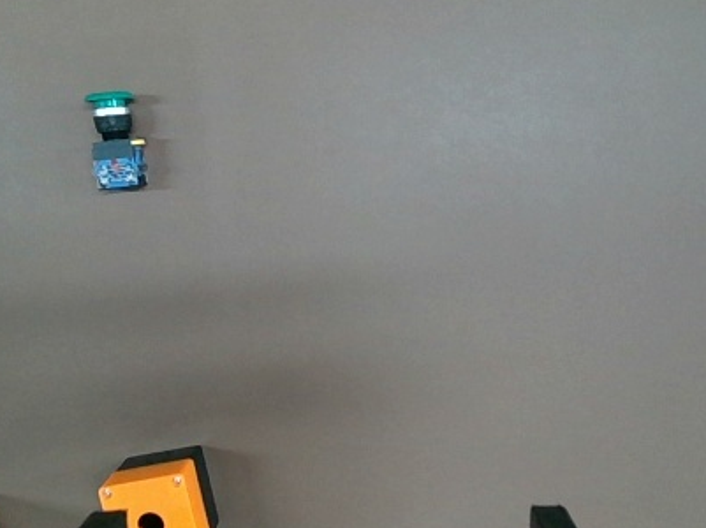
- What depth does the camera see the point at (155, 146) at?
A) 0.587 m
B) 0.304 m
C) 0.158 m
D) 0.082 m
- A) 0.587 m
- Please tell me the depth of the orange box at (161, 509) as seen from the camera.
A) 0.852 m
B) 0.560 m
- B) 0.560 m
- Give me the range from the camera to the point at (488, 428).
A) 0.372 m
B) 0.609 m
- B) 0.609 m
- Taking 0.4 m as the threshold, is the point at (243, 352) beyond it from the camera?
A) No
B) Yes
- B) Yes
